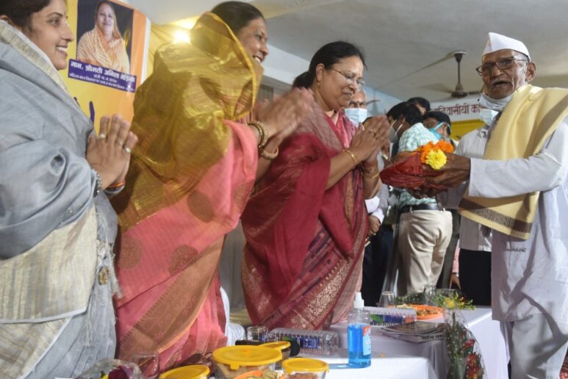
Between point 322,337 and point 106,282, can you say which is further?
point 322,337

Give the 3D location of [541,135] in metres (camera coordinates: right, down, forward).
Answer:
(0.94, -0.20, 1.95)

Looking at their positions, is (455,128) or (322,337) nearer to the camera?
(322,337)

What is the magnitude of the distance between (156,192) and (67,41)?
456 mm

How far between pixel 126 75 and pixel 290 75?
331 centimetres

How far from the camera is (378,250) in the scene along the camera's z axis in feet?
15.5

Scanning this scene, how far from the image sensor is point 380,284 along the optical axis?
4.75m

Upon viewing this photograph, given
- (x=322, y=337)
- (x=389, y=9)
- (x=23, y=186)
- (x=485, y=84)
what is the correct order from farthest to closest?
(x=389, y=9)
(x=485, y=84)
(x=322, y=337)
(x=23, y=186)

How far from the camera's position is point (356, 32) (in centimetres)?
689

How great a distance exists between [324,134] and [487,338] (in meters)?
1.13

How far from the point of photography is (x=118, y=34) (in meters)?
4.87

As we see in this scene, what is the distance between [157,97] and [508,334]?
154 cm

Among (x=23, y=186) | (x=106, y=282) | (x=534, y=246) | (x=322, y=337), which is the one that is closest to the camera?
(x=23, y=186)

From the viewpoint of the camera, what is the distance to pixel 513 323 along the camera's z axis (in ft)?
6.47

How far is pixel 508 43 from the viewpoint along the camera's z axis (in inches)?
85.1

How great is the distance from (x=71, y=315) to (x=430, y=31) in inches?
255

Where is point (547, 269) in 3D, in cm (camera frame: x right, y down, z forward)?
(94, 28, 188)

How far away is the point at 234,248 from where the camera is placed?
3.06 meters

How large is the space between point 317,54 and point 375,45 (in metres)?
5.29

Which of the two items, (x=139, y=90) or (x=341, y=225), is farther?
(x=341, y=225)

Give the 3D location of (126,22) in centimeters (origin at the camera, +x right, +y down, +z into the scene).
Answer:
(-144, -153, 501)

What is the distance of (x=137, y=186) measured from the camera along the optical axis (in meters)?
1.47

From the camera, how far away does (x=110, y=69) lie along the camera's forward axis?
473 centimetres
